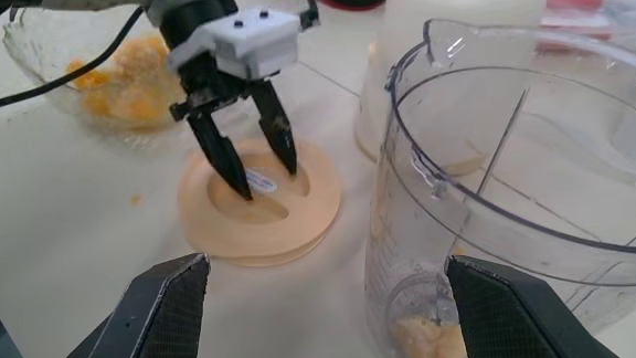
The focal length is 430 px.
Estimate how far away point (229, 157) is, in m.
0.331
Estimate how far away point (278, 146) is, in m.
0.351
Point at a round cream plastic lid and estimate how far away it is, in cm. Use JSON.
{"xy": [273, 229], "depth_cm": 33.2}
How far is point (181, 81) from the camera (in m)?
0.289
